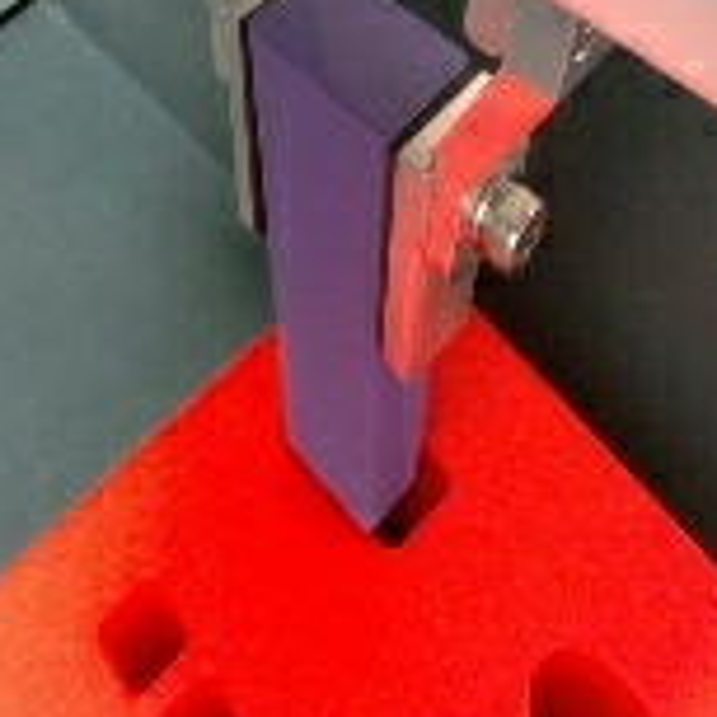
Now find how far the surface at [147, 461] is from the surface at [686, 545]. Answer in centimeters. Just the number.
14.5

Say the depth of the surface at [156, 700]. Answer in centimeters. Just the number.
17.2

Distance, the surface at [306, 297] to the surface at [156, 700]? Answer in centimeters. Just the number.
8.2

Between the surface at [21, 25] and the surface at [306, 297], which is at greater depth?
surface at [21, 25]

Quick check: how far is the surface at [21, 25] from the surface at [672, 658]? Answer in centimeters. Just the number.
35.3

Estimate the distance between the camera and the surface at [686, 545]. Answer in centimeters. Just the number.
19.3

